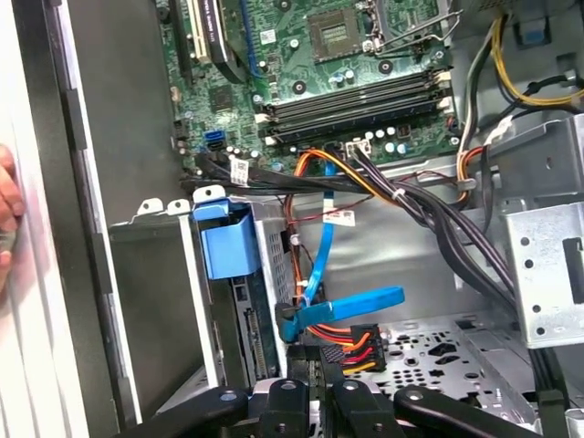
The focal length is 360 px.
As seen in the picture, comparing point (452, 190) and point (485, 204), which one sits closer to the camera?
point (485, 204)

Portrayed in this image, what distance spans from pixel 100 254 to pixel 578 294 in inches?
8.90

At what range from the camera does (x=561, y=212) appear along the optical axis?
6.09 inches

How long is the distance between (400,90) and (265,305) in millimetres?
210

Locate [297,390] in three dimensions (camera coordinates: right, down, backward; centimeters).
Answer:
(0.2, 5.1, -11.0)

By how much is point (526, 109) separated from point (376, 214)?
13.9 cm

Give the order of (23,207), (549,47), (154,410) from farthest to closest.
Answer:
1. (23,207)
2. (549,47)
3. (154,410)

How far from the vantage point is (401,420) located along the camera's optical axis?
0.343ft

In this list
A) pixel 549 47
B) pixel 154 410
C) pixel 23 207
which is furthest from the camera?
pixel 23 207

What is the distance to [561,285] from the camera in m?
0.156

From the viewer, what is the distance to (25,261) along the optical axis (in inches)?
15.52

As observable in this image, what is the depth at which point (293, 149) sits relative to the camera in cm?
30.9

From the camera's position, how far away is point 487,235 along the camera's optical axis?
235 millimetres

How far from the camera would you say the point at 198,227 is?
19.2 cm

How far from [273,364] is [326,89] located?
0.755 ft

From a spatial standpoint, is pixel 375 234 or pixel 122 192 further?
pixel 375 234

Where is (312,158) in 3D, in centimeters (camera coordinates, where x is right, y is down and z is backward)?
(1.8, -5.2, -29.1)

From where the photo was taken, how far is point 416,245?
0.322 m

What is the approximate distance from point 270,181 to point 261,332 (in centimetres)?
10.8

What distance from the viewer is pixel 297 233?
0.269m

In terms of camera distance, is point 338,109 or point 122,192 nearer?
point 122,192

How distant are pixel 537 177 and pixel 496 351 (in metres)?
0.131

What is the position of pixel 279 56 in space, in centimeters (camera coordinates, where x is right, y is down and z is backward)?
(-0.9, -14.9, -32.1)
